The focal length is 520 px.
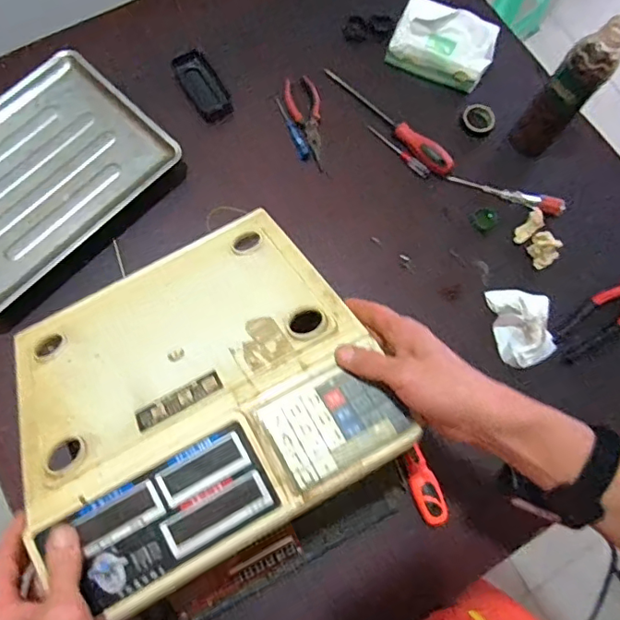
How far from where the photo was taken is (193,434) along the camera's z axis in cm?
42.5

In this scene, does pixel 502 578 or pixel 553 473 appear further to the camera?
pixel 502 578

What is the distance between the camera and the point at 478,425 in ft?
1.30

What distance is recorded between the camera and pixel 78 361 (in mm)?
517

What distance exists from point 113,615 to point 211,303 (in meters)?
0.28

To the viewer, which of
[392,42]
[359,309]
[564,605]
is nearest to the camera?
[359,309]

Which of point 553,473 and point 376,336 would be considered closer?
point 553,473

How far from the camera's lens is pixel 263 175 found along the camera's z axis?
2.461 feet

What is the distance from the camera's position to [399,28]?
2.530ft

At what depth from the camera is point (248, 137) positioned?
30.07 inches

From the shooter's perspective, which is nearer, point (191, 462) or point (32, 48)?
point (191, 462)

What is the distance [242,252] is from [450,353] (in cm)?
26.1

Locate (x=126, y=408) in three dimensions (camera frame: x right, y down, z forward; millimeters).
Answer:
(-165, 88, 462)

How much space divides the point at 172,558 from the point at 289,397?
0.15 m

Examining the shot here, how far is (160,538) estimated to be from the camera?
403 millimetres

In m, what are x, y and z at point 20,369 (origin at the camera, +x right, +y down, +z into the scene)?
(-0.303, 0.062, 0.531)

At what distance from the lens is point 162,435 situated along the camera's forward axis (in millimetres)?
433

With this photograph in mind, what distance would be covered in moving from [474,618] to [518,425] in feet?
0.99

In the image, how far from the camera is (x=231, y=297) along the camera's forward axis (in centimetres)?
52.7

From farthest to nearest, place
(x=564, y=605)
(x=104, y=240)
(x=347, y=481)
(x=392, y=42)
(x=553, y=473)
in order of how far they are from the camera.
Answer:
1. (x=564, y=605)
2. (x=392, y=42)
3. (x=104, y=240)
4. (x=347, y=481)
5. (x=553, y=473)

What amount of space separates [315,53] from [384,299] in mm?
396

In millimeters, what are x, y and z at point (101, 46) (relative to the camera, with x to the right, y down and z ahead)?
(-315, -398, 769)

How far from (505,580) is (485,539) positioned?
2.757 ft
